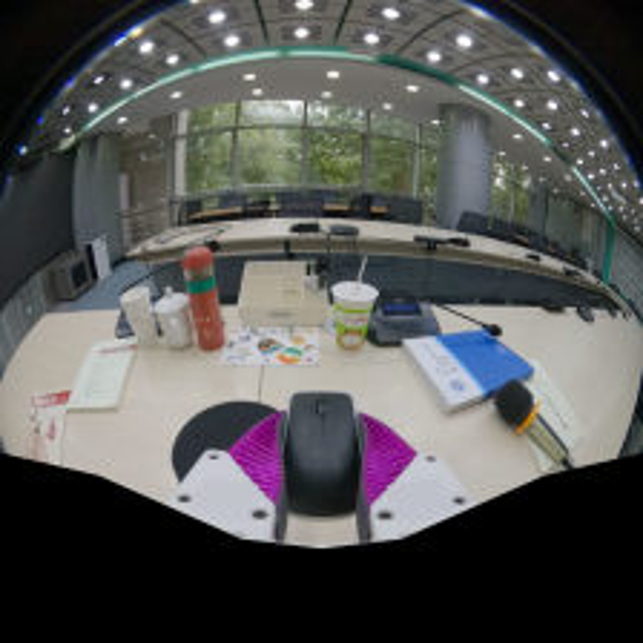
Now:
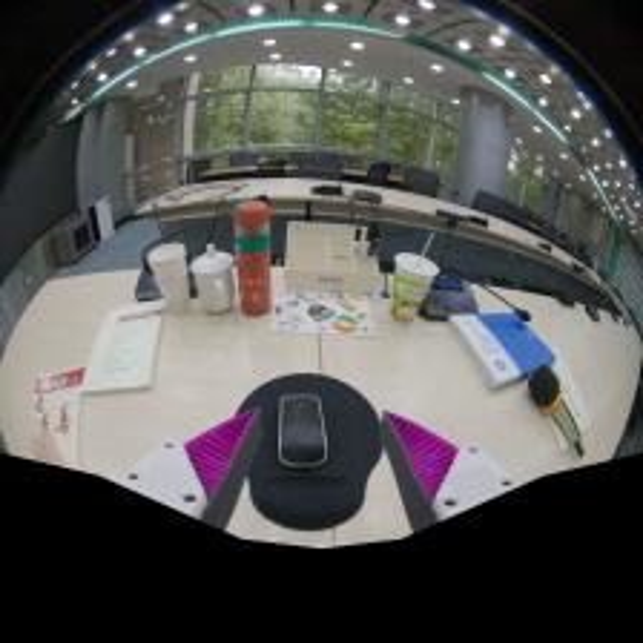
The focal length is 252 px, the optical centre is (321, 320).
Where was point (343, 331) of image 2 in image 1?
[286, 362]
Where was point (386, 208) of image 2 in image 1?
[362, 240]
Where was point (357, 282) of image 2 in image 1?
[307, 315]
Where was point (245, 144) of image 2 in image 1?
[236, 185]
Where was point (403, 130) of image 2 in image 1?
[390, 160]
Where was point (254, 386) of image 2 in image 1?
[196, 411]
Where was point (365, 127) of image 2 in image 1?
[354, 160]
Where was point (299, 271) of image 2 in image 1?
[253, 308]
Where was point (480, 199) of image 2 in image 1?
[466, 220]
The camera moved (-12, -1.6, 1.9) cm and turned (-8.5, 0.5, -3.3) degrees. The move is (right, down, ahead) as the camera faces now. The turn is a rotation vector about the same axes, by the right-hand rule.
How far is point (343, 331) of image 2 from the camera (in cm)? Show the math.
In image 1: (286, 362)
Lens distortion: small
Without the rotation = (286, 362) rotated by (8.5, -0.5, 3.3) degrees = (283, 322)
Disparity in x = 283 - 343 = -60 px
Pixels from centre = 283 - 321 = -38 px
Depth = (focal length · move right - pixels from centre · move ahead) / disparity = (252 · (-12) - (-38) · 1.9) / (-60) = (-3024 - (-72.2)) / (-60) = -2951.8 / (-60) = 49.2 cm
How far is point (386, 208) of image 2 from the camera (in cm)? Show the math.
In image 1: (362, 240)
Lens distortion: too large to triangulate
Estimated depth ≈ 149.7 cm
